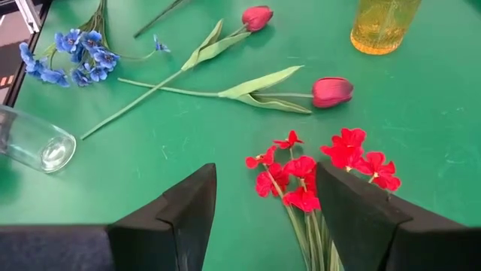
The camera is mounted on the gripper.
vertical offset of the tulips near <331, 92> from the tool axis in the gripper frame in inches? Format: JSON Count up as positive. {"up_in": 0.2}
What's the approach distance from the fingertips to the tulips near <331, 92> in inches? Format: JSON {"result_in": 6.8}
How far laterally do the gripper fingers have to travel to be aligned with the tulips near <331, 92> in inches? Format: JSON Use signs: + is right. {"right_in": 3.6}
